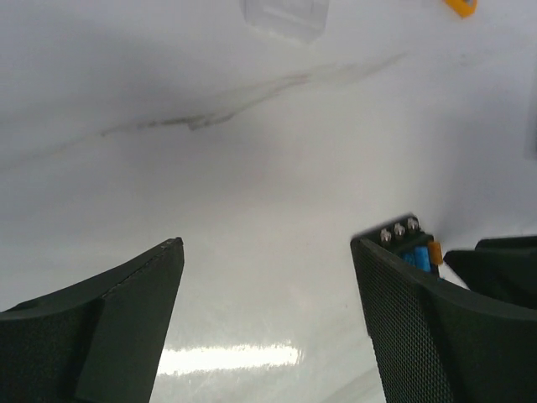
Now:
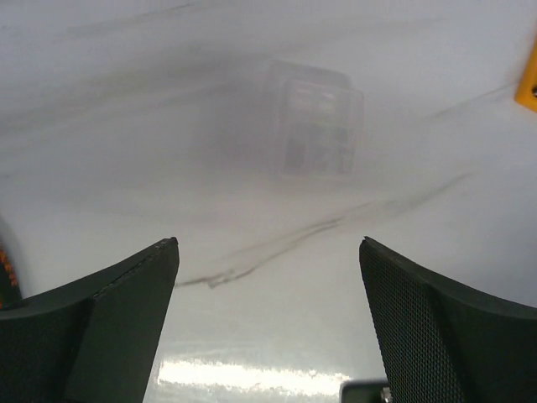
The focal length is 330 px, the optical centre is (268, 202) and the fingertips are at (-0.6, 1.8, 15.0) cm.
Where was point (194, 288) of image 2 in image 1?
[174, 131]
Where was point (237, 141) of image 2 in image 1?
out of view
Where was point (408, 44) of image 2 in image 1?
out of view
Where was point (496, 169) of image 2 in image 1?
[427, 54]
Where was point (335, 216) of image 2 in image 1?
[305, 71]
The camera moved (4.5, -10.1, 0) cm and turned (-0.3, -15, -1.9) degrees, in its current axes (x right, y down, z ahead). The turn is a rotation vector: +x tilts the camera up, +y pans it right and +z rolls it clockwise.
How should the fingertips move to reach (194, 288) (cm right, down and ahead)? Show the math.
Same point in image 1: (174, 131)
Lens distortion: small
Without the rotation = (174, 131) rotated by (0.3, 15, 1.9) degrees = (265, 130)
Shift in y = 130 - 288 = -158 px
Pixels from centre = 130 - 202 = -72 px
Depth = (focal length * move down - pixels from centre * move ahead) / shift = (330 * (-10.1) - (-72) * 0) / (-158) = (-3333 - 0) / (-158) = -3333 / (-158) = 21.1 cm
Right of the camera = (x - centre x) * depth / focal length = (194 - 268) * 21.1 / 330 = -4.7 cm
Down from the camera = (y - centre y) * depth / focal length = (288 - 202) * 21.1 / 330 = 5.5 cm
From the fingertips = (right, down, depth) - fingertips = (-4.7, 5.5, 21.1) - (-0.6, 1.8, 15.0) = (-4.1, 3.7, 6.1) cm
Would the fingertips close on that exact spot? no
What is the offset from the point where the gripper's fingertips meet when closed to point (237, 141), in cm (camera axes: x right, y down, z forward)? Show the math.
Same point in image 1: out of view, so can't triangulate
Depth by eye ≈ 20.6 cm
Right of the camera = (x - centre x) * depth / focal length = (237 - 268) * 20.6 / 330 = -1.9 cm
Down from the camera = (y - centre y) * depth / focal length = (141 - 202) * 20.6 / 330 = -3.8 cm
From the fingertips = (right, down, depth) - fingertips = (-1.9, -3.8, 20.6) - (-0.6, 1.8, 15.0) = (-1.3, -5.6, 5.6) cm
Would the fingertips close on that exact spot? no
